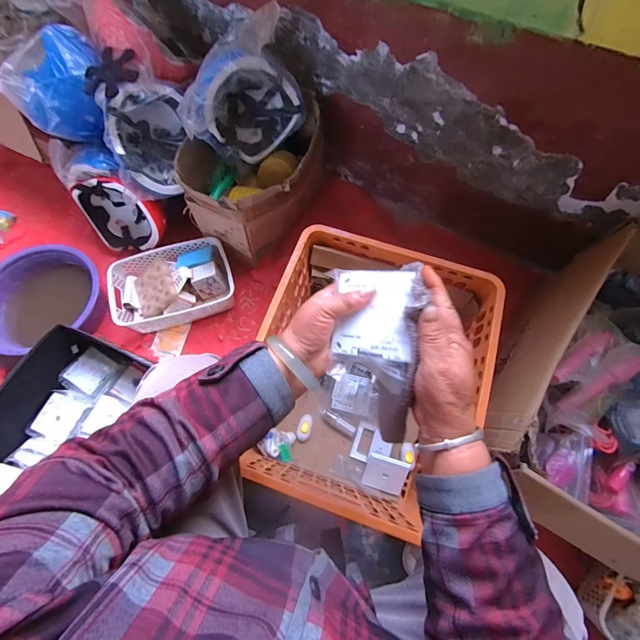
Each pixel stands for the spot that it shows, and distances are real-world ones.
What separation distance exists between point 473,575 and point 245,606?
0.566 ft

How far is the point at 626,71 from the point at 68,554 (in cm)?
89.4

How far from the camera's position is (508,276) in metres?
0.982

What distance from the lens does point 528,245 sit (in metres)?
0.906

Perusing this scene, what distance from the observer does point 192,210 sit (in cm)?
83.3

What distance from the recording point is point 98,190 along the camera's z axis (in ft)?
2.883

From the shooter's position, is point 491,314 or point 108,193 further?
point 108,193

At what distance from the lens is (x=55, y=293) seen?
0.917 metres

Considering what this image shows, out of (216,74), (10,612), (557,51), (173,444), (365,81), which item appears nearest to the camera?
(10,612)

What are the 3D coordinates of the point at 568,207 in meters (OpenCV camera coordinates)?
(0.572, -0.259, 0.768)

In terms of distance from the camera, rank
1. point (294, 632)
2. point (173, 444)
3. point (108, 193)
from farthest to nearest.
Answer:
point (108, 193)
point (173, 444)
point (294, 632)

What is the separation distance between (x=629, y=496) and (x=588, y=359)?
0.279 meters

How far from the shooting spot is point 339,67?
0.736 m

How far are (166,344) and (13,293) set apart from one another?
1.359 feet

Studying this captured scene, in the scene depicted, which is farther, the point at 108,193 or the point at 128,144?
the point at 108,193

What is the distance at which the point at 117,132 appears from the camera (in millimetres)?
755

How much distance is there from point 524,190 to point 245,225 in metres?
0.660

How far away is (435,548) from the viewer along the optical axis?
28.6 centimetres

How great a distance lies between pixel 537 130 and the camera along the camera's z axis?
2.163 feet

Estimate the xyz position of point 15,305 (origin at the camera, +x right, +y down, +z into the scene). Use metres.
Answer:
(-0.800, -0.038, 0.878)

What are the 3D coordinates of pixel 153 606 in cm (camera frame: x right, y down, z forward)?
(-10.3, 17.7, 20.7)

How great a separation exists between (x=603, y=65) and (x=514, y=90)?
0.420ft

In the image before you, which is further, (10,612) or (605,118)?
(605,118)
